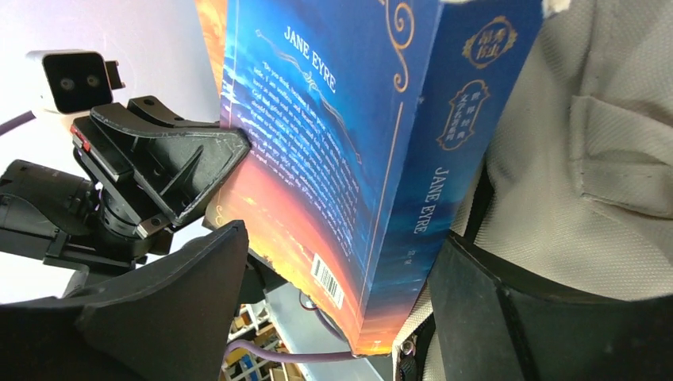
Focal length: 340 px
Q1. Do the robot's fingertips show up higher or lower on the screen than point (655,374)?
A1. Higher.

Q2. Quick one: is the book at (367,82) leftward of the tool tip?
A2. No.

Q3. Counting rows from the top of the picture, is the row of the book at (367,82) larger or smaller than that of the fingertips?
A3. Smaller.

